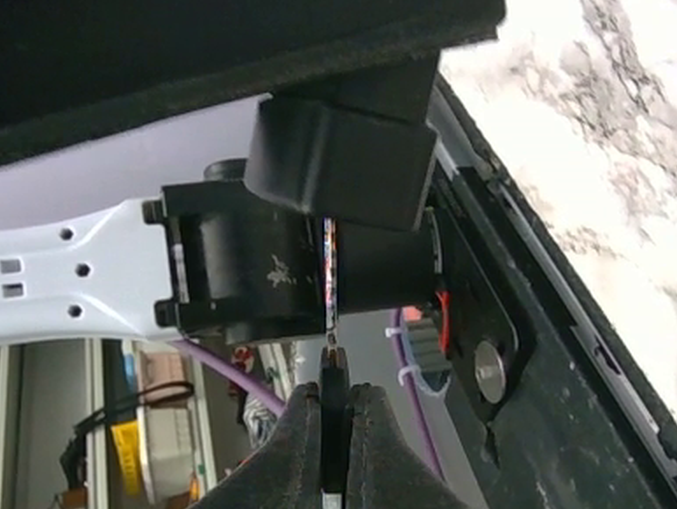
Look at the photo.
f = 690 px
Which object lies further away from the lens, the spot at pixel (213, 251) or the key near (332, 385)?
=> the spot at pixel (213, 251)
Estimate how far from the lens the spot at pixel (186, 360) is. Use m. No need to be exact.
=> approximately 2.42 meters
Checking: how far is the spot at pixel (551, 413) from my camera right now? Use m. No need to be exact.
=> approximately 0.29 meters
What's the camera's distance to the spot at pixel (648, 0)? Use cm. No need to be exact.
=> approximately 21 centimeters
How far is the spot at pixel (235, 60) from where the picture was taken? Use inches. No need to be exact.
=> approximately 3 inches
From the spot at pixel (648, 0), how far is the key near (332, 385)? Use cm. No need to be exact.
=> approximately 16 centimeters
